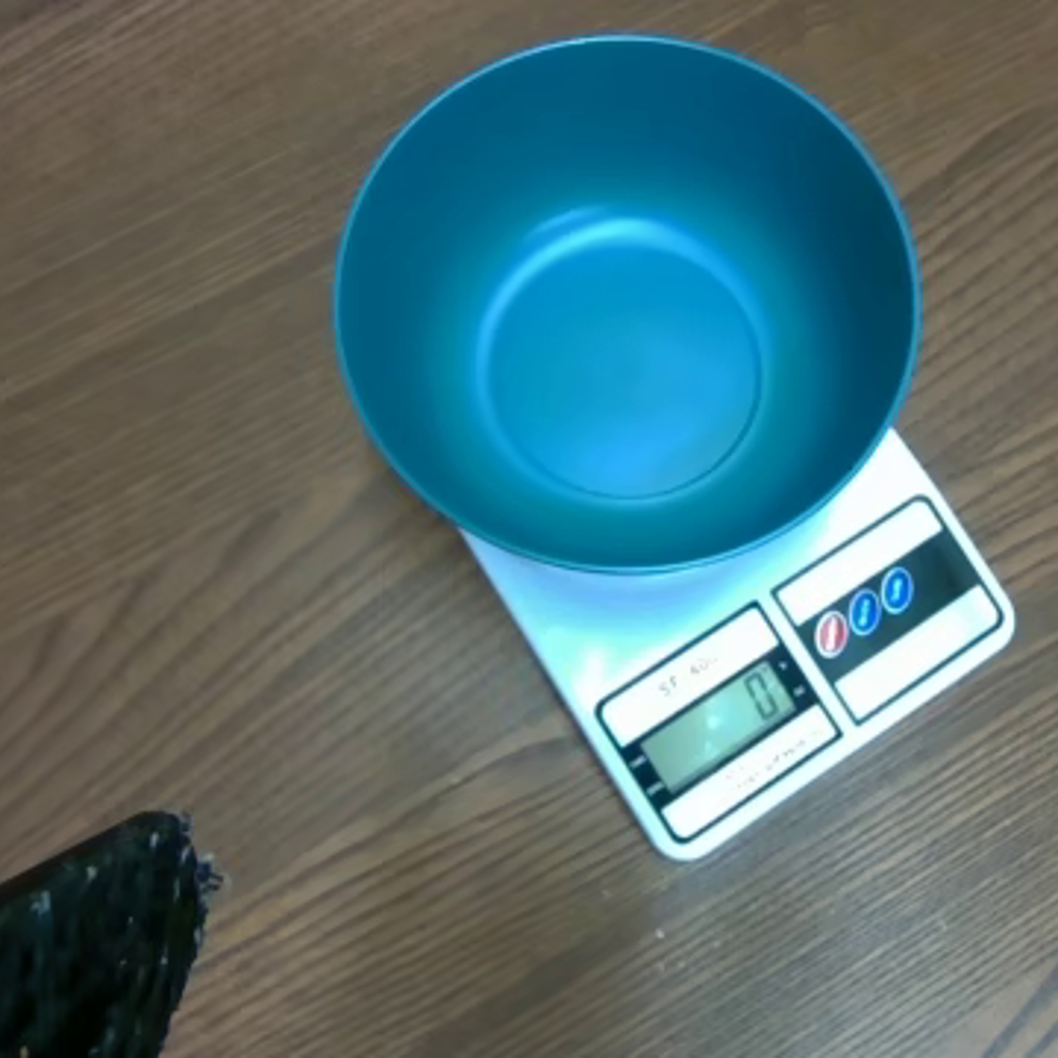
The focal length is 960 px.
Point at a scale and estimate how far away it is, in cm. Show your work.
Pixel: (739, 665)
Edges: (570, 707), (931, 481)
Apparent size = sqrt((931 - 570)**2 + (707 - 481)**2) = 426 px
Physical size ~ 15.2 cm
Distance from the camera = focal length * physical size / apparent size = 960 * 15.2 / 426 = 34.3 cm
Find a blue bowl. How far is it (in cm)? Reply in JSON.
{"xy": [627, 268], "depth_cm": 34.3}
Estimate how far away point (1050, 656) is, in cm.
35.6
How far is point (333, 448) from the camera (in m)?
0.36
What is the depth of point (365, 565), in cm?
35.2
